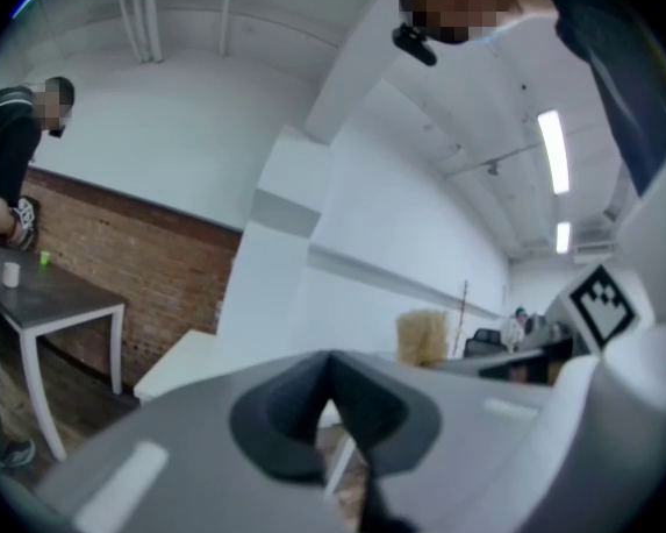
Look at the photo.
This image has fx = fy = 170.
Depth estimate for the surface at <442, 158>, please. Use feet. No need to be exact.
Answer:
6
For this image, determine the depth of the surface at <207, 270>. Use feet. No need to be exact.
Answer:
3
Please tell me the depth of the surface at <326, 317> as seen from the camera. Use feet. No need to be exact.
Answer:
4
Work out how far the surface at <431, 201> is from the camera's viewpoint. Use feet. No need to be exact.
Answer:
6
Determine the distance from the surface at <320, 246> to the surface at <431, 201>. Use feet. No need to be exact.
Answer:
5
